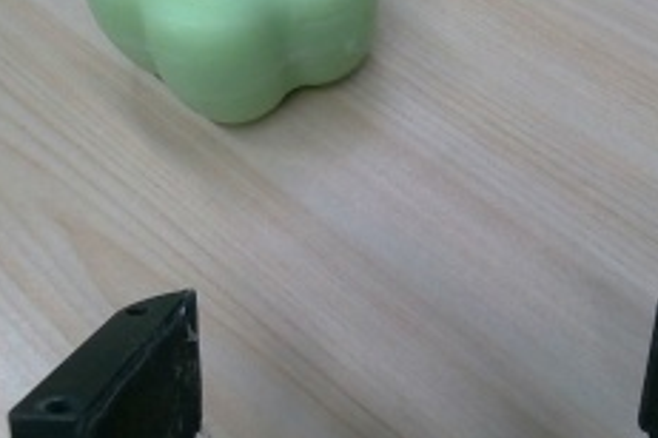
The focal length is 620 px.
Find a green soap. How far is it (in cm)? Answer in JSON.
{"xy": [237, 15], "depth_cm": 12.2}
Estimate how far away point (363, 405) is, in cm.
13.0
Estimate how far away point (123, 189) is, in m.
0.149
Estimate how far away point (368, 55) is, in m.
0.158
